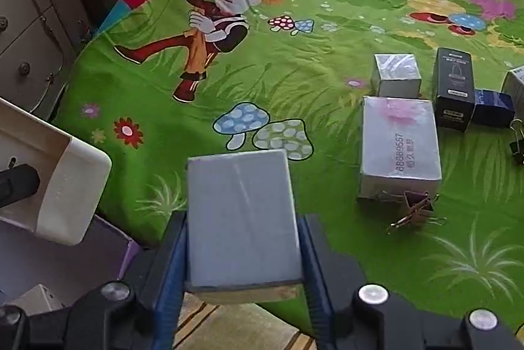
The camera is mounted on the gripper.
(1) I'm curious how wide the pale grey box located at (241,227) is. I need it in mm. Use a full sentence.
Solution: The physical width of the pale grey box located at (241,227) comes out to 33 millimetres.
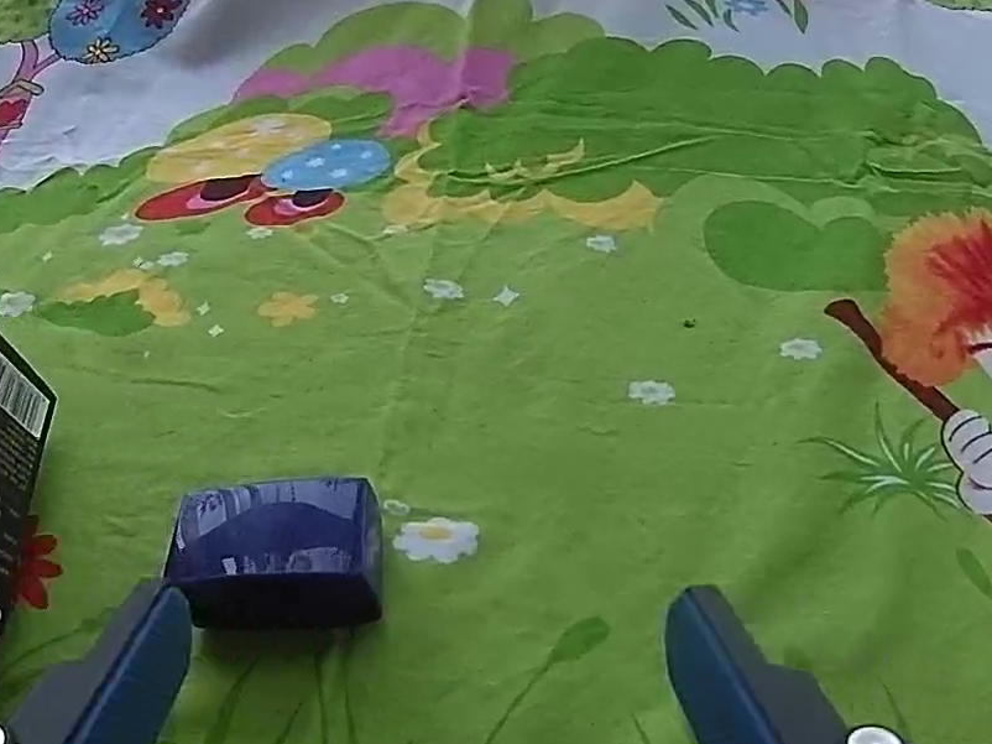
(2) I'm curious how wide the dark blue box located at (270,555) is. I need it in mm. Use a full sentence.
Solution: The physical width of the dark blue box located at (270,555) comes out to 35 millimetres.
